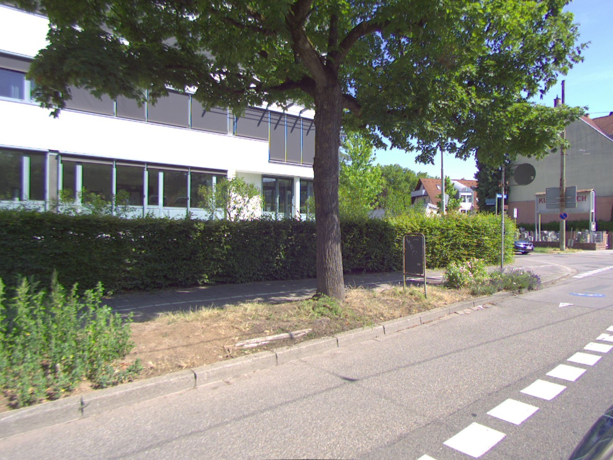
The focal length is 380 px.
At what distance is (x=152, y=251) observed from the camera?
8.20 m

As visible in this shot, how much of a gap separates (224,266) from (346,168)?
17.5 m

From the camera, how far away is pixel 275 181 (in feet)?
82.9

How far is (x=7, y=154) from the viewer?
15564 millimetres

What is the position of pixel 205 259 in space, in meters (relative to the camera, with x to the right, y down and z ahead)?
(-2.38, 0.67, 9.00)

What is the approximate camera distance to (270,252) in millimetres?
9825

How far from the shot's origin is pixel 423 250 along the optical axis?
43.0 ft

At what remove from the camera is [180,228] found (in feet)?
28.0

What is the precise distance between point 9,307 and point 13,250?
957mm

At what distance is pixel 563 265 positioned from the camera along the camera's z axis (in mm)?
15827

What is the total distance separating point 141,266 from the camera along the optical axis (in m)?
8.05

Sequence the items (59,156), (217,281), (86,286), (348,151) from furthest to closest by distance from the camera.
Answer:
(348,151)
(59,156)
(217,281)
(86,286)

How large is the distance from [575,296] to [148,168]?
49.3ft

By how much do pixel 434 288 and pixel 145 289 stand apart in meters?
6.59

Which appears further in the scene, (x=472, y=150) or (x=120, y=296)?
(x=472, y=150)

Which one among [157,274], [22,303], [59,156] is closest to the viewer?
[22,303]

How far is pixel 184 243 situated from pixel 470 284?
6401mm

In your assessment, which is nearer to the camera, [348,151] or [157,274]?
[157,274]

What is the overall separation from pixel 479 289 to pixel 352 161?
1879 centimetres

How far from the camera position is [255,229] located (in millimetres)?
9493

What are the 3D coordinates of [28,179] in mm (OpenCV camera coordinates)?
(-9739, -1717, 13365)

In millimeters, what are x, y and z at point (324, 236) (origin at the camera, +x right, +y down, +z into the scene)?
(521, 172, 10782)

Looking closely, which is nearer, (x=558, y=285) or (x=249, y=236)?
(x=249, y=236)
